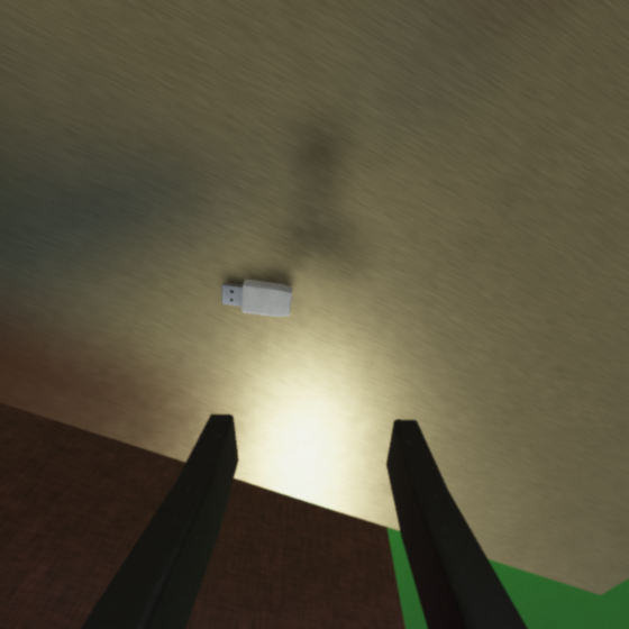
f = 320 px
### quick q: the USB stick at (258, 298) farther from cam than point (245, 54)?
Yes

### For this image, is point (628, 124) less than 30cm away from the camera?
Yes

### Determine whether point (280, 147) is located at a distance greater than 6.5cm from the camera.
Yes

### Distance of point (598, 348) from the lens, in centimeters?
20.4cm

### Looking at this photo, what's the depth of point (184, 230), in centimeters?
17.6cm

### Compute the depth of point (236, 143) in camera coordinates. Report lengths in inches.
6.2in

